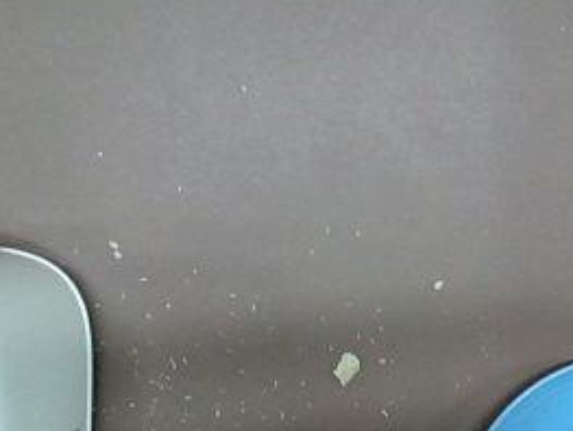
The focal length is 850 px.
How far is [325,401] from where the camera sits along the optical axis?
513 millimetres

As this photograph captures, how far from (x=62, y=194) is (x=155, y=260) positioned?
0.220 feet

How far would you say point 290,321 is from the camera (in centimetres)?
51.2

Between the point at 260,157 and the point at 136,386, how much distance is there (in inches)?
6.21

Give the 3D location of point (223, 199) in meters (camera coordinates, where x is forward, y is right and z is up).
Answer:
(0.511, -0.037, 0.009)

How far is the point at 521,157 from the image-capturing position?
50.4 cm

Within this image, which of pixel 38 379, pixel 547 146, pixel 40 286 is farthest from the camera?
pixel 547 146

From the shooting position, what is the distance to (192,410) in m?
0.52

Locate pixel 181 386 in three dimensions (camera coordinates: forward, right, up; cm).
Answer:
(51.6, -6.3, -10.5)

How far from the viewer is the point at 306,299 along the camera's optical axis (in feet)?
1.68

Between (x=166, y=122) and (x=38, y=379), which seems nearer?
(x=38, y=379)

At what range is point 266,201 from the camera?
0.51 m

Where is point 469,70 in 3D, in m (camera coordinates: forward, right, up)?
(0.504, 0.110, 0.086)

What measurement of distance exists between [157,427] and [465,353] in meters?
0.19

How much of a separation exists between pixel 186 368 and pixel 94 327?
60mm

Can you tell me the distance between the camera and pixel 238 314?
51.3 centimetres

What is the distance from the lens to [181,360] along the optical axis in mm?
515

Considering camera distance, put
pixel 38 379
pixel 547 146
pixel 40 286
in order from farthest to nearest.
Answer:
pixel 547 146
pixel 40 286
pixel 38 379

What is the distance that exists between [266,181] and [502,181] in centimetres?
14.2

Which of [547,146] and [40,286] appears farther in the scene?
[547,146]

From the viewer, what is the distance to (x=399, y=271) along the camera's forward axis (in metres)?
0.51

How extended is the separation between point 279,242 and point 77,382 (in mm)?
141

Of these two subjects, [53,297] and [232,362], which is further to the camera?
[232,362]
